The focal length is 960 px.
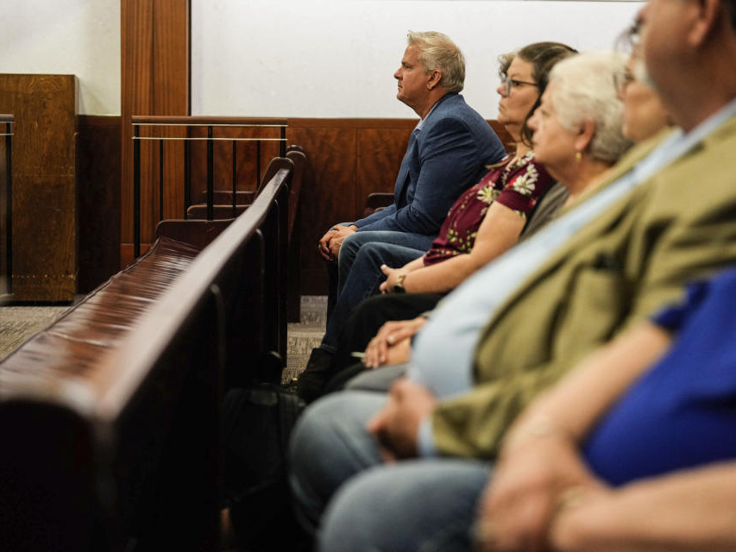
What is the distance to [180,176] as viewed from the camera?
227 inches

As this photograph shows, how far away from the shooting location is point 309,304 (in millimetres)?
5848

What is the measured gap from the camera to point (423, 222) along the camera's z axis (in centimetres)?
346

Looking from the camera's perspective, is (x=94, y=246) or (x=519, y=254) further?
(x=94, y=246)

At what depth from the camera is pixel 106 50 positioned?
237 inches

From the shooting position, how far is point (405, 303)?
7.91ft

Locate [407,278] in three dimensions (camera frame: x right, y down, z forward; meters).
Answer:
(0.11, 0.01, 2.68)

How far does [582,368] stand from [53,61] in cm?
567

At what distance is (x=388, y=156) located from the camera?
594cm

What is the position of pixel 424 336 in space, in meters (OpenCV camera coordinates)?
(0.08, 0.08, 1.27)

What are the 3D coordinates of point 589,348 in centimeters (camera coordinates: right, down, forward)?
(25, 8, 106)

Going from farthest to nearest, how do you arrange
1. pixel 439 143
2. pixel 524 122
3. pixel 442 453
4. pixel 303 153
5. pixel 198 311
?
pixel 303 153 → pixel 439 143 → pixel 524 122 → pixel 198 311 → pixel 442 453

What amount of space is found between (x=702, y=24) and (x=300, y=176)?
4086 millimetres

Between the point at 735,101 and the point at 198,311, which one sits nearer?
the point at 735,101

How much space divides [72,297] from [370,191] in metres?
1.92

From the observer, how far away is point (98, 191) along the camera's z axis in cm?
600

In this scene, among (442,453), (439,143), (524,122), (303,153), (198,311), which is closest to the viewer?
(442,453)

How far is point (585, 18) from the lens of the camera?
592cm

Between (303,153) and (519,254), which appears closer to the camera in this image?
(519,254)

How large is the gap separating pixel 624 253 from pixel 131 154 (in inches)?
197

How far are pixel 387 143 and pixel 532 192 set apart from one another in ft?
11.9

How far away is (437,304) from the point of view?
7.87 ft

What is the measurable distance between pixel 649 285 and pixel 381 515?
37 centimetres
